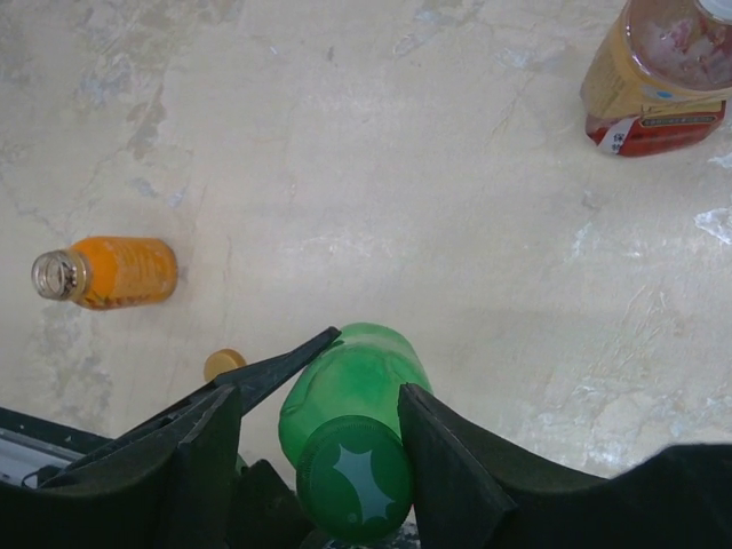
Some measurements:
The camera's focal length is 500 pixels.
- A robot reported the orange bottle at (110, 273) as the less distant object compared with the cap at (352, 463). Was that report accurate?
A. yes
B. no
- B
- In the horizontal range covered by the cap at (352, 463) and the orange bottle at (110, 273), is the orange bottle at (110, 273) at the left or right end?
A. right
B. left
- B
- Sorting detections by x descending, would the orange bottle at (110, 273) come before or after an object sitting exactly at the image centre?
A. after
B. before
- A
